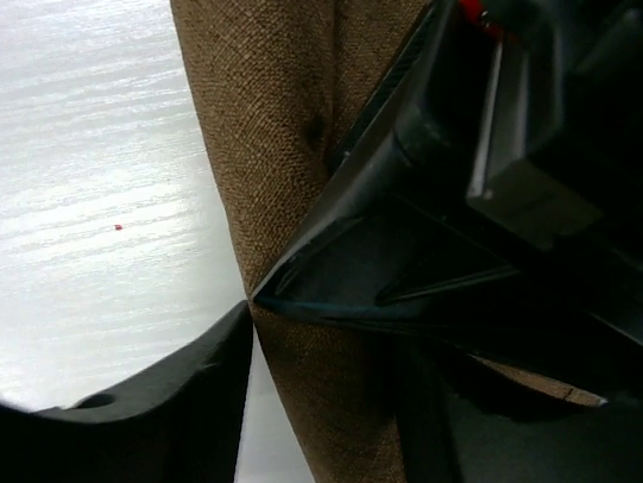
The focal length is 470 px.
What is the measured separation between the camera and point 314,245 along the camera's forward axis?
0.086 metres

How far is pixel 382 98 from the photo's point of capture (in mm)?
102

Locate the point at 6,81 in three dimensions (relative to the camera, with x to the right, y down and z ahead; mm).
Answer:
(-86, -44, 126)

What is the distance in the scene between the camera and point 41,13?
122 mm

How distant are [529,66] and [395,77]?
0.053m

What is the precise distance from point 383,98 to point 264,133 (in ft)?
0.106

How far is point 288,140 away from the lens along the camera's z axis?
0.118 metres

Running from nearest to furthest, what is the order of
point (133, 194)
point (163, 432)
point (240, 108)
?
point (163, 432) < point (240, 108) < point (133, 194)

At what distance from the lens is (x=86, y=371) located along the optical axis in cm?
15.4

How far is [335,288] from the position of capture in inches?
3.80

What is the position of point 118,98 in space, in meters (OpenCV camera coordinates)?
(-0.057, -0.040, 0.130)

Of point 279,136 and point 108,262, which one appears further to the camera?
point 108,262

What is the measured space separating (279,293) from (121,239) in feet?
0.206

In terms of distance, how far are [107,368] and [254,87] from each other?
105 mm

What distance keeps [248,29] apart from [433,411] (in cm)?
9.4

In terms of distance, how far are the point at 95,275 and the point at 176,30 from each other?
0.077 metres

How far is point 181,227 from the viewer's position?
0.143 metres

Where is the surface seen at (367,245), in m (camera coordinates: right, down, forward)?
(0.008, 0.001, 0.080)

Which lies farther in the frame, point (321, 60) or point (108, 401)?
point (321, 60)

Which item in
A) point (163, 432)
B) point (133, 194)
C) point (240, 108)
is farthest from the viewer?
point (133, 194)

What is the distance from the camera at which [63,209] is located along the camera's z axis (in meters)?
0.138

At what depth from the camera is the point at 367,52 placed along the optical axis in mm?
132

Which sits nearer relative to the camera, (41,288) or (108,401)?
(108,401)
